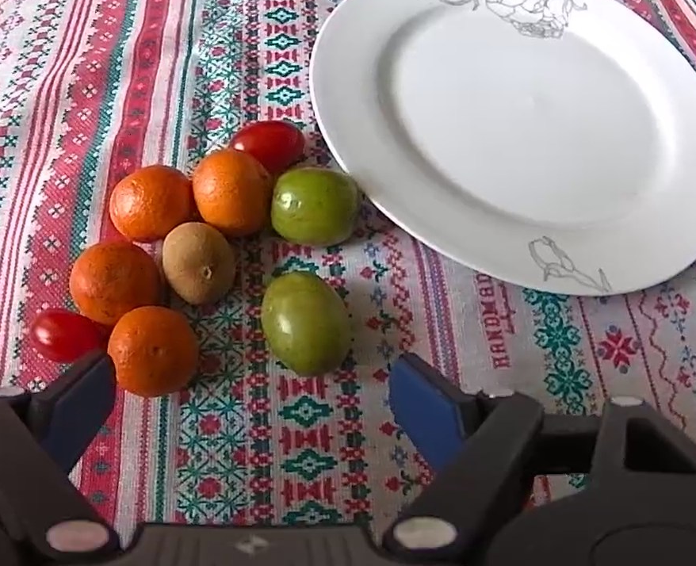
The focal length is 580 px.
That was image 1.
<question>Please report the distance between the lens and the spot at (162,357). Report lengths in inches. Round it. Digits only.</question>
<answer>7</answer>
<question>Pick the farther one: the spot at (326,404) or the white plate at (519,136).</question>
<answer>white plate at (519,136)</answer>
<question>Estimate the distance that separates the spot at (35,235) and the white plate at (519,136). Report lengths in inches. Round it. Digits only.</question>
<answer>8</answer>
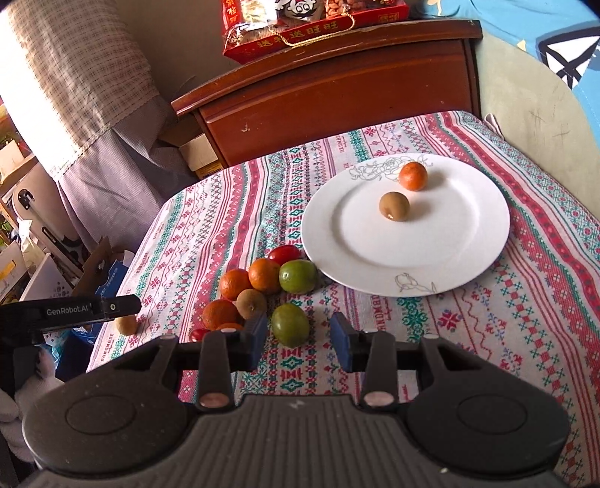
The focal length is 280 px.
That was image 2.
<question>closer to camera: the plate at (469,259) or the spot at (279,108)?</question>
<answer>plate at (469,259)</answer>
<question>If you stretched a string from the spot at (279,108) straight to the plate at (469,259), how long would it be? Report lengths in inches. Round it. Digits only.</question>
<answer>13</answer>
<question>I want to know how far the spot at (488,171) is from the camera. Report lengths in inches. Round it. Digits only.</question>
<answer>10</answer>
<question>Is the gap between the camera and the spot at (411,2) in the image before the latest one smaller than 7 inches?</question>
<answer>no</answer>
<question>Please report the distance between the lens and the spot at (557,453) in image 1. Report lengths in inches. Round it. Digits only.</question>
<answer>3</answer>
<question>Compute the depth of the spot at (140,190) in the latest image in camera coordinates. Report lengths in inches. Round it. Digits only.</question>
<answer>22</answer>
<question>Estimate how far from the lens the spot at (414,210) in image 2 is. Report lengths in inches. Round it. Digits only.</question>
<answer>10</answer>
